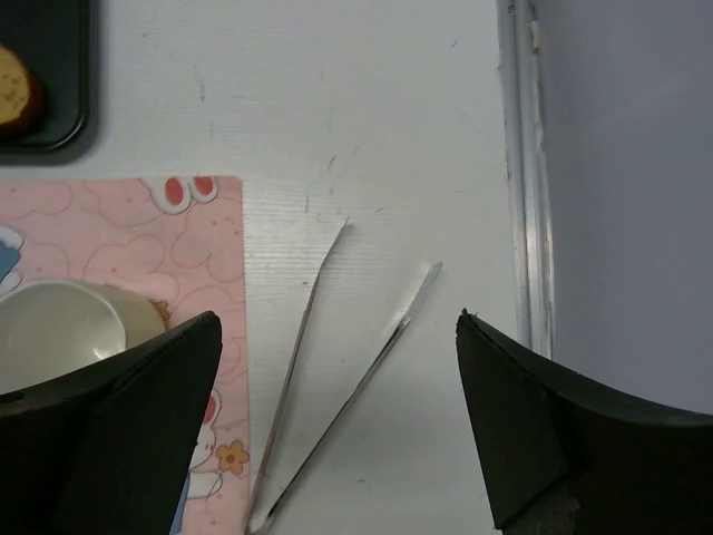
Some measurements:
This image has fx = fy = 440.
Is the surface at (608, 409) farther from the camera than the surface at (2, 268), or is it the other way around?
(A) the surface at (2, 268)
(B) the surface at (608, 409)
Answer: (A)
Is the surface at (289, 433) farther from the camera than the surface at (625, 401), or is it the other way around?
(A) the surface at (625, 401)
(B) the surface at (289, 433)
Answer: (B)
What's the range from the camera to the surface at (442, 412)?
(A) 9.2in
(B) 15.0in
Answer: (B)
